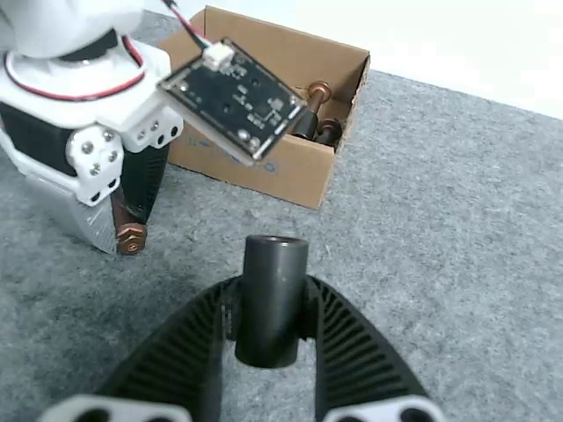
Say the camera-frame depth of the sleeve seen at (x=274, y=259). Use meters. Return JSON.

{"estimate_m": 0.114}

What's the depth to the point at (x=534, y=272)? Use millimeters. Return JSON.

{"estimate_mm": 264}

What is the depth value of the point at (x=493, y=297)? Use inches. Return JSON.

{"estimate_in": 9.6}

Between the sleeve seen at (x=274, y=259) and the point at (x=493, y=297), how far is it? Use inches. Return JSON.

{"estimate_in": 7.4}

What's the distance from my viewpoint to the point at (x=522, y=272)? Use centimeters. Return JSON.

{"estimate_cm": 26.2}

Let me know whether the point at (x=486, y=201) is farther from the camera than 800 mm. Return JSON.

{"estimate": false}

